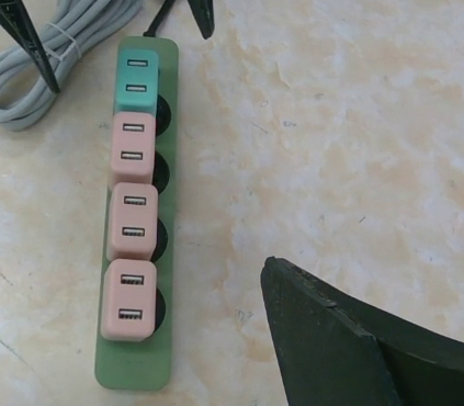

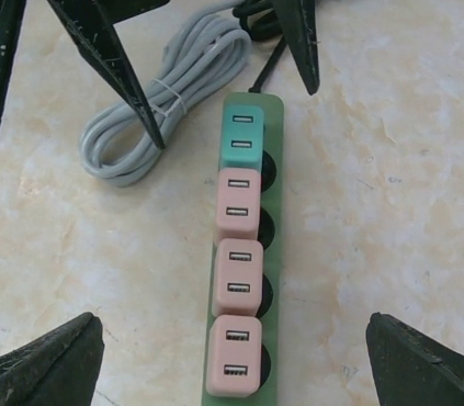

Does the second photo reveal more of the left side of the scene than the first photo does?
yes
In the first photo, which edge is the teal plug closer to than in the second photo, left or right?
left
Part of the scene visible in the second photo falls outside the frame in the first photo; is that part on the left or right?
left
